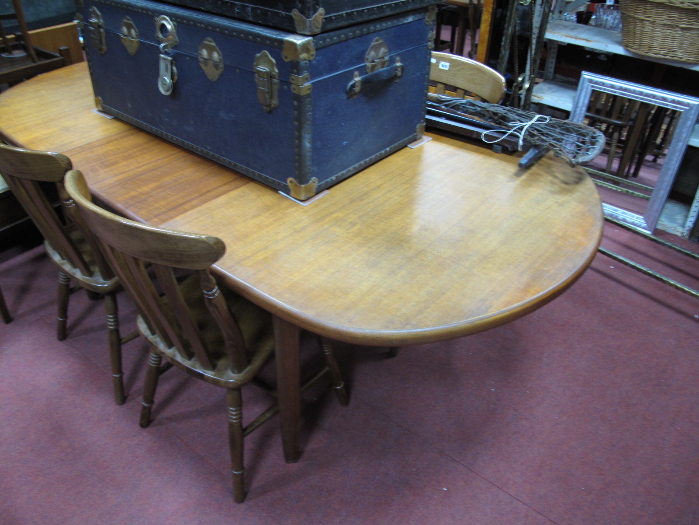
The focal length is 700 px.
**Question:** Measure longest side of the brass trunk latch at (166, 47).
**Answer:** Around 0.16 meters

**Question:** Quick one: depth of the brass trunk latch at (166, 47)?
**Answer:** Around 1.39 meters

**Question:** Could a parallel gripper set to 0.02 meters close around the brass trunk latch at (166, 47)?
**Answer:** No

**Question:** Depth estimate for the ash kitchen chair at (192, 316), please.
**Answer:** Around 1.19 meters

